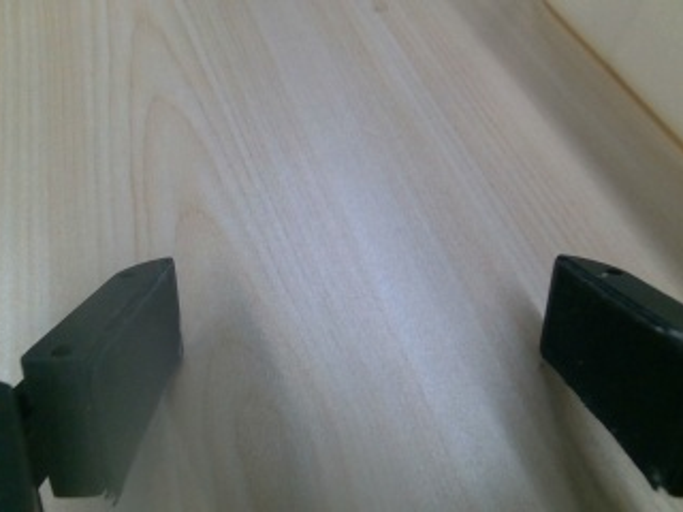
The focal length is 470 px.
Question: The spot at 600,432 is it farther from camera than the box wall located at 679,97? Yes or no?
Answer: No.

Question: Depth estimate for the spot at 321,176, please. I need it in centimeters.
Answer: About 12.4 cm.

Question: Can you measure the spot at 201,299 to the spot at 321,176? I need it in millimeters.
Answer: About 45 mm.

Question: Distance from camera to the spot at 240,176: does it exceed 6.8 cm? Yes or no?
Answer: Yes.

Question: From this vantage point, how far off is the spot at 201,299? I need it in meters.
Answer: About 0.107 m.

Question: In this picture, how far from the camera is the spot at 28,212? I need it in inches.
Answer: About 4.6 in.

